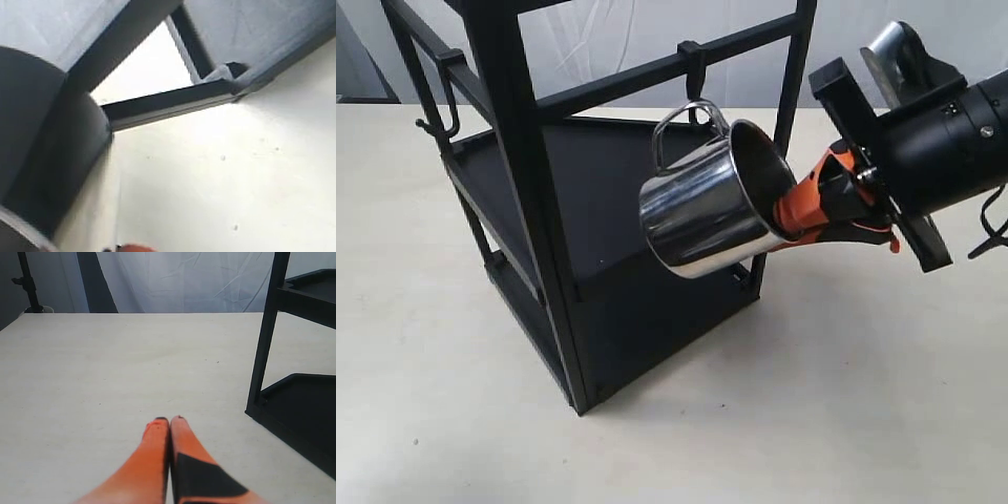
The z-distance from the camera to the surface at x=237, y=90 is 37 centimeters.
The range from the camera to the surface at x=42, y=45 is 24 centimeters.
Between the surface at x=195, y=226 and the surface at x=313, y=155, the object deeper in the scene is the surface at x=195, y=226.
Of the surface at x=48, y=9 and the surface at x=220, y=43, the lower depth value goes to the surface at x=48, y=9.
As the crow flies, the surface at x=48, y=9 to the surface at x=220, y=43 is 18 centimeters.
